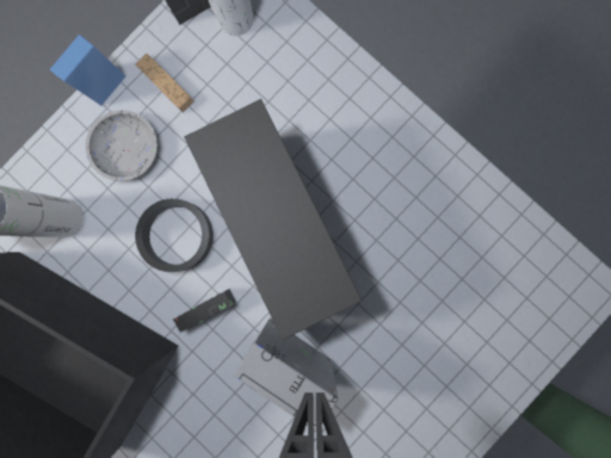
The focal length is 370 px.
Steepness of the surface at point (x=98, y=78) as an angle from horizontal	90 deg
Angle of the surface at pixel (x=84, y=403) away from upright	90 deg
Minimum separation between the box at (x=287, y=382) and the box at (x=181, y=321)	4.7 cm
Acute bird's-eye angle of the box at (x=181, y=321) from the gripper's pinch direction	28 deg
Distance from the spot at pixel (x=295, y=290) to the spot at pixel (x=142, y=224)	23.7 cm
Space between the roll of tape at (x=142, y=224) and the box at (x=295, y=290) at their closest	4.0 cm
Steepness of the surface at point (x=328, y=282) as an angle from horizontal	0 deg
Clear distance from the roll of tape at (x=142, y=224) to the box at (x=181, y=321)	4.7 cm
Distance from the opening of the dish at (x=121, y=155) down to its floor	1.7 cm
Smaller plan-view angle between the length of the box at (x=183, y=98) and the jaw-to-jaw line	46 deg
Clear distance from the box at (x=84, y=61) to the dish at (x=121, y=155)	2.3 cm
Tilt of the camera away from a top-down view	3 deg
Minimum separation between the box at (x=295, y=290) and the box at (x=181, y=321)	5.5 cm
